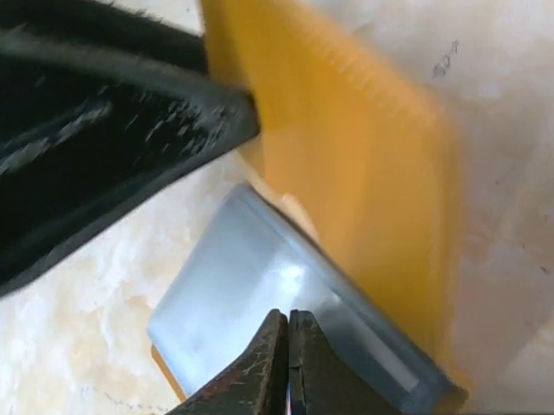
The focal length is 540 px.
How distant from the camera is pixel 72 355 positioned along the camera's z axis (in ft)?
0.816

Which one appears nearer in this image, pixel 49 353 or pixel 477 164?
pixel 477 164

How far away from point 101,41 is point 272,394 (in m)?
0.120

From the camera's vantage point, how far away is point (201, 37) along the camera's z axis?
0.558 feet

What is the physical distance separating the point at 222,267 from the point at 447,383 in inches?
2.88

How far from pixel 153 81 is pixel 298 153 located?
0.122 feet

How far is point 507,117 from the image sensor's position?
0.448ft

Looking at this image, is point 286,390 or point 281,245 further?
point 281,245

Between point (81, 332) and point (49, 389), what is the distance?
1.45 inches

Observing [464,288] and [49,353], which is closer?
[464,288]

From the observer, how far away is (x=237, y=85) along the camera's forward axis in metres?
0.139

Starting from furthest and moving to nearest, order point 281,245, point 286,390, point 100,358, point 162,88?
point 100,358, point 281,245, point 162,88, point 286,390

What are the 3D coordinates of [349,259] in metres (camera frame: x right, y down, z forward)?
(0.019, 0.013, 0.138)

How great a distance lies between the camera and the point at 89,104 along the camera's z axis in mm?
121

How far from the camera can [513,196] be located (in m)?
0.130

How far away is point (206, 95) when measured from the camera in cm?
12.9

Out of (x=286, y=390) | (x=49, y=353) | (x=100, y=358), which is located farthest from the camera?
(x=49, y=353)

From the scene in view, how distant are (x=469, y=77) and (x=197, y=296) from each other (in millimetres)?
101

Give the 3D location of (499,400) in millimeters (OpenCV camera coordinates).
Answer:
(52, 46, 121)

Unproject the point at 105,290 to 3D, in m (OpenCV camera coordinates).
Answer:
(-0.076, 0.037, 0.243)

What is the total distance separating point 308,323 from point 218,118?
54mm

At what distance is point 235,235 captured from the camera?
163 millimetres

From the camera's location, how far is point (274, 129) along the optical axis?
0.136m
